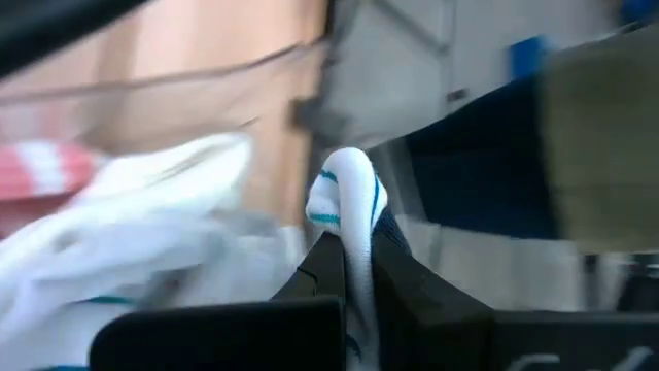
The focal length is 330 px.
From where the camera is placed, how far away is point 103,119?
18.7 cm

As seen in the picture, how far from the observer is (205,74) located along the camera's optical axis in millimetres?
229

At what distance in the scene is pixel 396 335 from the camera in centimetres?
6.9

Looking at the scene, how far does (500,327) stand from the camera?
0.035 meters

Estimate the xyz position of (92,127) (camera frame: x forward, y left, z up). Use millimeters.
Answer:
(183, 132, 34)

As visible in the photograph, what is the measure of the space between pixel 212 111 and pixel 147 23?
0.064 meters

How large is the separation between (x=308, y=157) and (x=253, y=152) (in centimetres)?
5.1

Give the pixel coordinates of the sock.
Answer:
[350,176]

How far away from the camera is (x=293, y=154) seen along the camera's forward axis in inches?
10.81

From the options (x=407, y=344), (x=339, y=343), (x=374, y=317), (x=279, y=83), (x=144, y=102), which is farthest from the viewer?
(x=279, y=83)

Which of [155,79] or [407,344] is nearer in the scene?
[407,344]

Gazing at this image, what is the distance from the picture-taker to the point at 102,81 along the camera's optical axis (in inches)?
7.37

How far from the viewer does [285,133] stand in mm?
271

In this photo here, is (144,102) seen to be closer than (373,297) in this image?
No

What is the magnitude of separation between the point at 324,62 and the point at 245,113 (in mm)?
102

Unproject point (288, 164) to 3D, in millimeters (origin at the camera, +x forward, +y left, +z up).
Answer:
(271, 35, 20)

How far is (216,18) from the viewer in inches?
9.32

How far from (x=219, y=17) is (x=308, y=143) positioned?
11.4 cm
